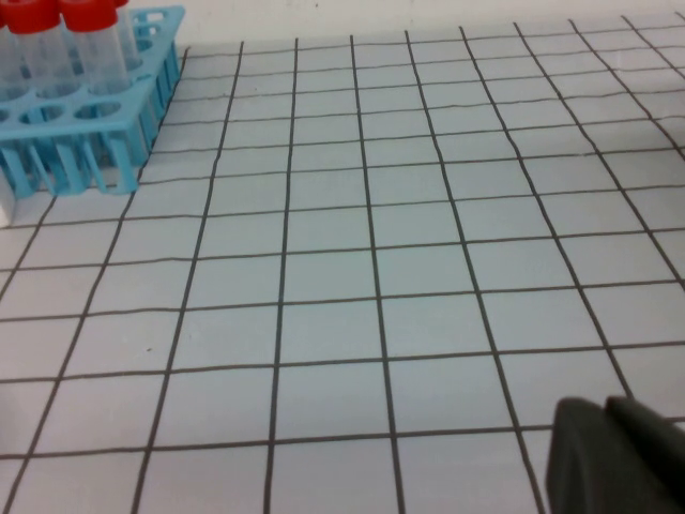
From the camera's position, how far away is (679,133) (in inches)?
16.41

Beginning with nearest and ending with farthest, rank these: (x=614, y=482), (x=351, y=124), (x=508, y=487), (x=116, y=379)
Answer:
(x=614, y=482) < (x=508, y=487) < (x=116, y=379) < (x=351, y=124)

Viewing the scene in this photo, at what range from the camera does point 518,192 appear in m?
0.378

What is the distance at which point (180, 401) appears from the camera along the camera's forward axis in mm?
274

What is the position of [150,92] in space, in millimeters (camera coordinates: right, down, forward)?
(-110, -104, 391)

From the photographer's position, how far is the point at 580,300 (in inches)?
12.13

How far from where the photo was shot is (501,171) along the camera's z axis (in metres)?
0.394

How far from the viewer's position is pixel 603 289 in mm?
312

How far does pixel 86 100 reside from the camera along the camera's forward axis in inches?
14.94

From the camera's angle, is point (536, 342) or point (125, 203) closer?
point (536, 342)

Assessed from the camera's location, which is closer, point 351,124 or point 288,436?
point 288,436

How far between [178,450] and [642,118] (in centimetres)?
36.3

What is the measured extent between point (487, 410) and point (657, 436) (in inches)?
6.71

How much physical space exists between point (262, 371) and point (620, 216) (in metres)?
0.213

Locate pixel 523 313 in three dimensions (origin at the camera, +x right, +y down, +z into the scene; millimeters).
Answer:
(89, 22, 303)

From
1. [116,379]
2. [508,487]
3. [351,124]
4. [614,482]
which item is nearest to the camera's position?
[614,482]

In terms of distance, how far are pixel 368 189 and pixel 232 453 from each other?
189mm

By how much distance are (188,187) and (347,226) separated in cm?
10.6

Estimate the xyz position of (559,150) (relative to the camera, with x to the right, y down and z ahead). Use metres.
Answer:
(0.141, -0.073, 0.409)

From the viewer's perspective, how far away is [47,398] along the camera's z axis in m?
0.278

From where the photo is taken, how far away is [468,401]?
0.874ft

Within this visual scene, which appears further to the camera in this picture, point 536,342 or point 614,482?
point 536,342

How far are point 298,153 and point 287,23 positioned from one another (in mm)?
196
